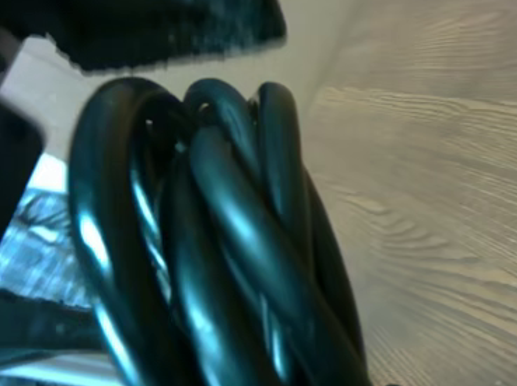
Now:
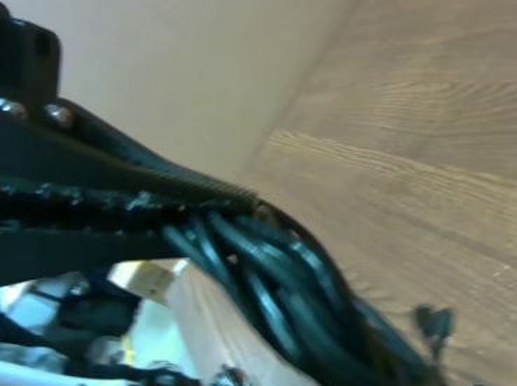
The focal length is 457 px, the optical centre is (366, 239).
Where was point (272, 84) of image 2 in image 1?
[313, 40]
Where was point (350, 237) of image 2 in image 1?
[404, 186]
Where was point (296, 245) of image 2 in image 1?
moved
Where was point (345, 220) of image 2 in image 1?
[397, 169]
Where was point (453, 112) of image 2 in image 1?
[505, 42]
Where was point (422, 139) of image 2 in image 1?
[473, 75]
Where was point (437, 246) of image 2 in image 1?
[496, 186]
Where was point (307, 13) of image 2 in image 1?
out of view
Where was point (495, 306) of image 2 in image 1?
out of view
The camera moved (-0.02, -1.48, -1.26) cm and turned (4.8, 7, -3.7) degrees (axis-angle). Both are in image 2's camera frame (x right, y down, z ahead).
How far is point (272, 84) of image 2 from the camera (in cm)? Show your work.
Same point in image 1: (313, 40)
Lens distortion: small
With the camera's turn undone = (313, 40) rotated by (-4.8, -7, 3.7) degrees = (270, 76)
Shift in y = 76 − 84 = -8 px, too small to triangulate
Depth ≈ 96.6 cm
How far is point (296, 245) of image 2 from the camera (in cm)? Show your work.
Same point in image 1: it moved, so can't triangulate
Depth ≈ 11.3 cm
